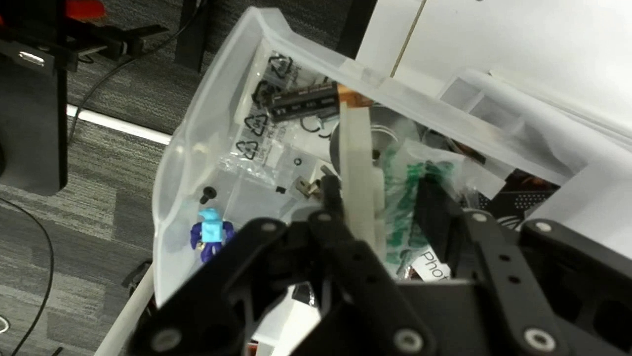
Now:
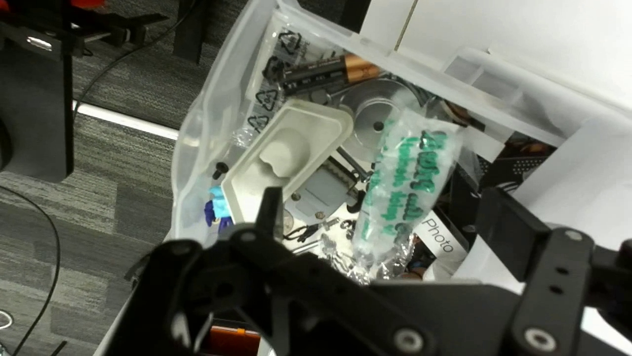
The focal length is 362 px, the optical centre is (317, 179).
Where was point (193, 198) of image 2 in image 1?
[178, 225]
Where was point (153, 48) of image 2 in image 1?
[155, 56]
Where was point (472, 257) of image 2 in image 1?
hidden
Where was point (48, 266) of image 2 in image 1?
[45, 271]
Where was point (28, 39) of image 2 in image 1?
[21, 54]
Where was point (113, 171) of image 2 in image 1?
[113, 177]
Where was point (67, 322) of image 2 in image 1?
[64, 328]
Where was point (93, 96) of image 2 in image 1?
[94, 103]
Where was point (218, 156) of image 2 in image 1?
[206, 181]
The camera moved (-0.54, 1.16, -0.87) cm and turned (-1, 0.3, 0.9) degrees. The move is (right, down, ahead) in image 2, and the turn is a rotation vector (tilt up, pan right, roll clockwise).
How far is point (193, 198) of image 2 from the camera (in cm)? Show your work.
Match in image 1: (178, 225)
Lens distortion: small
Corrected for the turn = (178, 225) rotated by (1, -0.3, -0.9) degrees = (177, 221)
Shift in y = 221 − 198 = 23 px
Pixels from centre = 221 − 179 = 42 px
Depth = (focal length × move down − pixels from centre × move ahead) ÷ shift = (362 × 1.16 − 42 × (-0.87)) ÷ 23 = (419.92 − (-36.54)) ÷ 23 = 456.46 ÷ 23 = 19.8 cm
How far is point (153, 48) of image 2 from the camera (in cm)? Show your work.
Match in image 1: (155, 56)
Lens distortion: small
Corrected for the turn = (155, 56) rotated by (1, -0.3, -0.9) degrees = (150, 51)
Shift in x = 150 − 153 = -3 px, too small to triangulate
Estimated depth ≈ 106.8 cm
